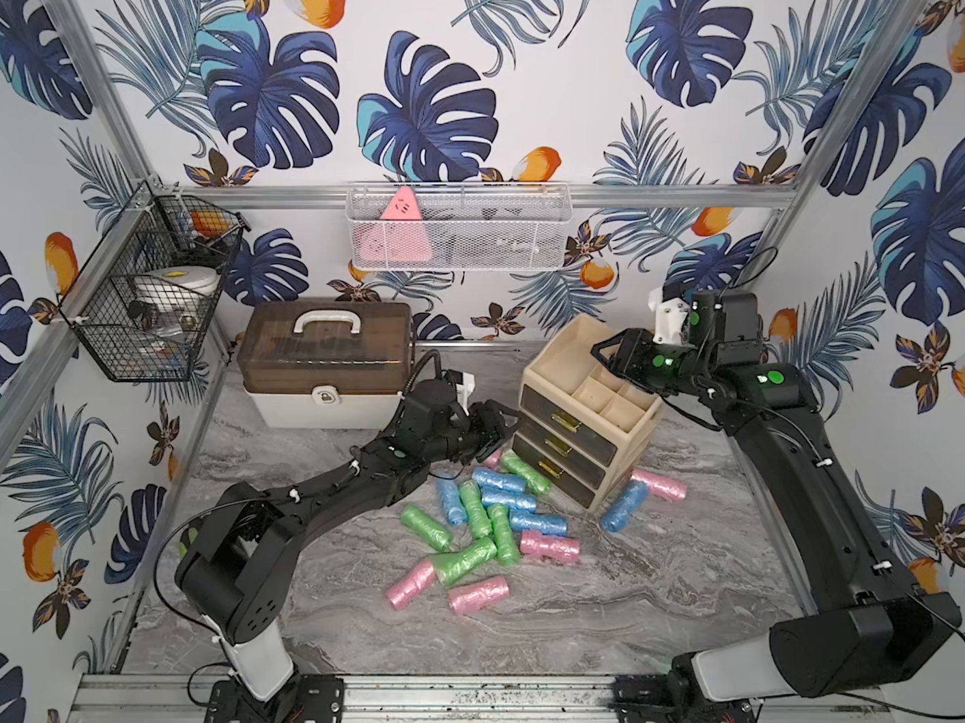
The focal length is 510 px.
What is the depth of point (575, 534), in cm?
93.8
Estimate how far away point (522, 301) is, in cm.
120.0
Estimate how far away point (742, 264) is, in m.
1.090
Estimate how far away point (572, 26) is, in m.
0.761
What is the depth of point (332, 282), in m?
1.154
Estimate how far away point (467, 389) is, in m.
0.812
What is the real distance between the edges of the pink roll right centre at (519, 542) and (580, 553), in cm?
10.7
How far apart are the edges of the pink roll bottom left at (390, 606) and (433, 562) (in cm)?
9.9
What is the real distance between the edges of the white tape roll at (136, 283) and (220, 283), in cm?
12.2
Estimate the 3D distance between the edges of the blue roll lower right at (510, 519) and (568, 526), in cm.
10.5
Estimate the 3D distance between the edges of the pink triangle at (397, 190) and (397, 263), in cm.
12.6
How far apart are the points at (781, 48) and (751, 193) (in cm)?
24.4
